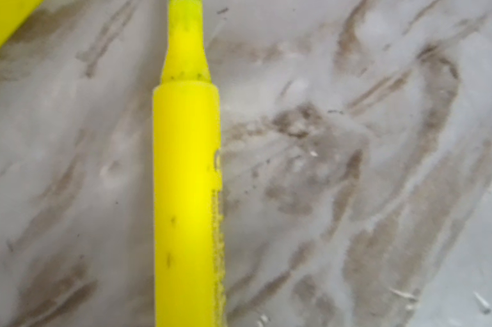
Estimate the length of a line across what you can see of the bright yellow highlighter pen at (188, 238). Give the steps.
Real span ≈ 1.4 cm
Opposite edges: (155, 239), (222, 238)
Span in the image = √((222 - 155)² + (239 - 238)²) = 67 px
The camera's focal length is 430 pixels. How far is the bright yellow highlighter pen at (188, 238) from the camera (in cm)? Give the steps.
Distance from the camera = focal length × real span / span in the image = 430 × 1.4 / 67 = 9.0 cm
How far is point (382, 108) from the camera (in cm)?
10.4
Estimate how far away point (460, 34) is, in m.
0.11
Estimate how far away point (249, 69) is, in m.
0.10
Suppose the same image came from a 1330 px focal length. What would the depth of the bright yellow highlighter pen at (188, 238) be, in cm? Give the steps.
Distance from the camera = focal length × real span / span in the image = 1330 × 1.4 / 67 = 27.8 cm
